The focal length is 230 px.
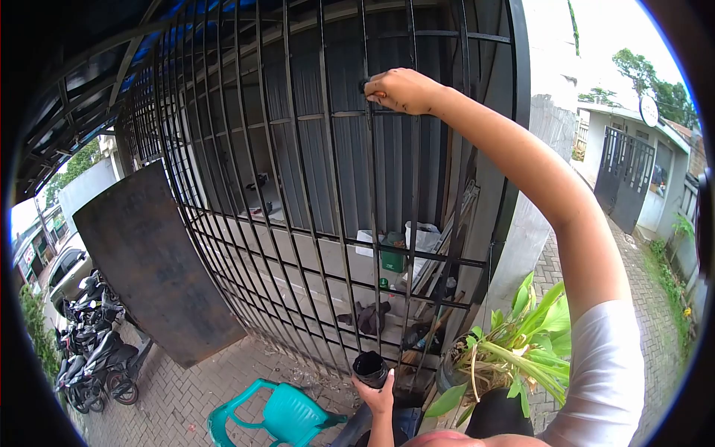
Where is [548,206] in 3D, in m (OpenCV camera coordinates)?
(0.215, -0.023, 0.201)

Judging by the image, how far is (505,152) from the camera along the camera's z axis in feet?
0.779

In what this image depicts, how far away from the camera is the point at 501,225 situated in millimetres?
496

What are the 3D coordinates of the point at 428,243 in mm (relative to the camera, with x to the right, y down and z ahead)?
(598, 150, 2069)

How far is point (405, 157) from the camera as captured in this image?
2012 mm

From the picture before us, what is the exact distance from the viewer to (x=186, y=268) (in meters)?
1.314

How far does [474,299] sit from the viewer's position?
652 millimetres

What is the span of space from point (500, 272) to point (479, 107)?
59.0cm

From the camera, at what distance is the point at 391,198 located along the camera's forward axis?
220.5 cm

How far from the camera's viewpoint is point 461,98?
0.276 m

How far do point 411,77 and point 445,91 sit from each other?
64 millimetres

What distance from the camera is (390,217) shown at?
2.286m

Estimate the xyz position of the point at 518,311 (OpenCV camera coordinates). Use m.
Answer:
(0.496, 0.271, 0.575)

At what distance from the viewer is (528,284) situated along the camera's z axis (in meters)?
0.590
